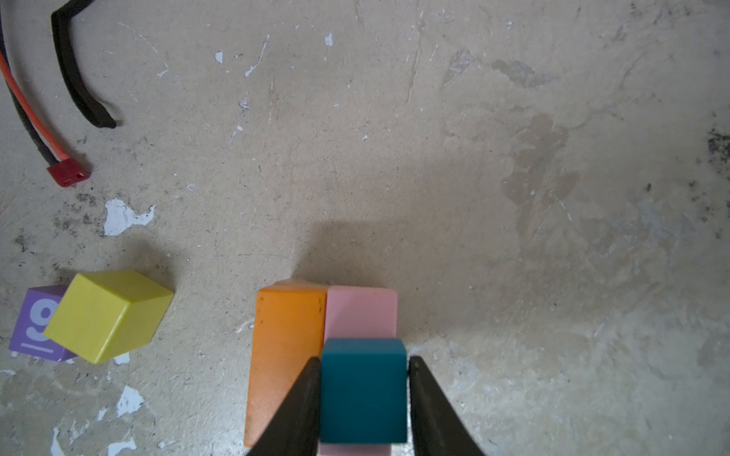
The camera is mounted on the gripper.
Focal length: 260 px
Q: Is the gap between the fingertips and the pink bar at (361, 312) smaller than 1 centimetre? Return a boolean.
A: False
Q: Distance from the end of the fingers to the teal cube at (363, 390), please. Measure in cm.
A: Approximately 0.7 centimetres.
